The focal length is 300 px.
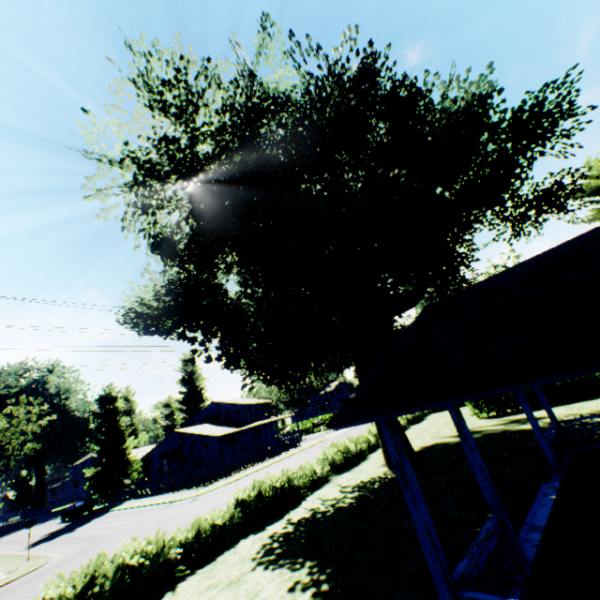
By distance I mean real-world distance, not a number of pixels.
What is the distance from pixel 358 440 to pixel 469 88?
2303cm

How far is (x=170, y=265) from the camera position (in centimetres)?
1470

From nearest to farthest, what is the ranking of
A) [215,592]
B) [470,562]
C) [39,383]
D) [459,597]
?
[459,597]
[470,562]
[215,592]
[39,383]

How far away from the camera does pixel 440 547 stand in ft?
13.9

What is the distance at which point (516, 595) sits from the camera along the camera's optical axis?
493 cm

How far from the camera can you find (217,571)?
979 centimetres

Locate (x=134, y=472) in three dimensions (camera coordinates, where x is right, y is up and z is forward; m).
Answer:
(-22.72, -23.75, 41.19)

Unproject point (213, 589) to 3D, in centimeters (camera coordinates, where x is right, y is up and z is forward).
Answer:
(-252, -839, 870)

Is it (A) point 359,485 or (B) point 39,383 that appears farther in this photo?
(B) point 39,383

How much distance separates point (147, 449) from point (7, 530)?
2100 cm

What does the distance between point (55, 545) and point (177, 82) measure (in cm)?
3254

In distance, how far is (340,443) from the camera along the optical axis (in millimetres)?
20562

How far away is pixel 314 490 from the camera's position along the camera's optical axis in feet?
53.0

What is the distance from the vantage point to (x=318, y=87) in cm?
1312

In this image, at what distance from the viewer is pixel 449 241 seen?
2181 centimetres

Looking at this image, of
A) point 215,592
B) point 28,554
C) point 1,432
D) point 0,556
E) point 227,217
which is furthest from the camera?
point 1,432

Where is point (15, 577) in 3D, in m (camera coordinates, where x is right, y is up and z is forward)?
(-15.34, -14.98, 16.17)

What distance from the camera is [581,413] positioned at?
15.6 m

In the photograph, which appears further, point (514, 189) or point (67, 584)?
point (514, 189)

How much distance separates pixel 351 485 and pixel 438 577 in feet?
40.8

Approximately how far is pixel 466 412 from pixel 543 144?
2196 cm

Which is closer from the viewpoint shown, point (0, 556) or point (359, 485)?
point (359, 485)

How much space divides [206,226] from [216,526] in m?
12.2
